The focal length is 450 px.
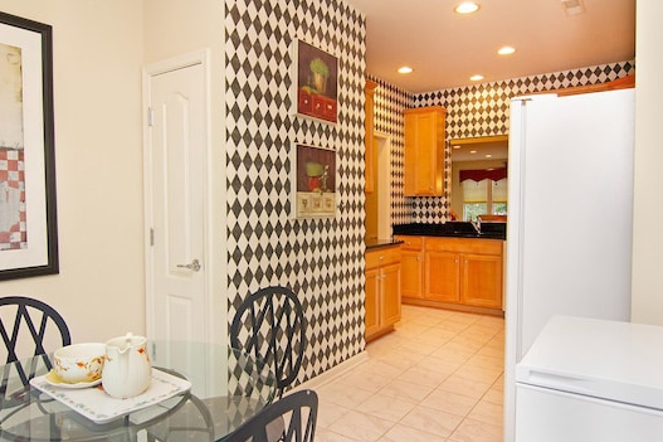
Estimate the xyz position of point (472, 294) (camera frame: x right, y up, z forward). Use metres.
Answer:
(1.63, -0.85, 5.28)

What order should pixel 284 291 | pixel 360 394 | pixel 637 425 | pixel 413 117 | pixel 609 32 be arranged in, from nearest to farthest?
pixel 637 425 < pixel 284 291 < pixel 360 394 < pixel 609 32 < pixel 413 117

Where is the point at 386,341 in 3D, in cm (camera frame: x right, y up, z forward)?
(51, -114, 422)

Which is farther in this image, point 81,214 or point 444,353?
point 444,353

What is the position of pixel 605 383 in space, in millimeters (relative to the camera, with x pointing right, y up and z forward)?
(689, -409, 1160)

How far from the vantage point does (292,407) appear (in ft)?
3.19

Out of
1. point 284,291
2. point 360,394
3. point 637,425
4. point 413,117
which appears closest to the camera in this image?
point 637,425

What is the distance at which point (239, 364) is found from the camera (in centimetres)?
173

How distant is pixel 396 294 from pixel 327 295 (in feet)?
4.82

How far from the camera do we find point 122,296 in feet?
8.80

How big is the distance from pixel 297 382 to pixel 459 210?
3772 millimetres

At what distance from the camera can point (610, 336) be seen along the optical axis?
1.49 m

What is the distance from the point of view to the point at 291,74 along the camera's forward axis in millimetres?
2826

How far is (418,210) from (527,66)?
219 cm

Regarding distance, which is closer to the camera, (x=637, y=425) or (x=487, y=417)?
(x=637, y=425)

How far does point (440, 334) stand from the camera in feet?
14.9

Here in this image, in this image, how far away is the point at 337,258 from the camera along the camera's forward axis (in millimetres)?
3328

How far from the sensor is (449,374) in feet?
11.4

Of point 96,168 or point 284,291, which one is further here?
point 96,168

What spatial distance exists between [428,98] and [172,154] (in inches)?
170

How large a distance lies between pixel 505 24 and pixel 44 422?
4.03 metres

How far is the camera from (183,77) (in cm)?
253

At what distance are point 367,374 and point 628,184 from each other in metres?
2.17
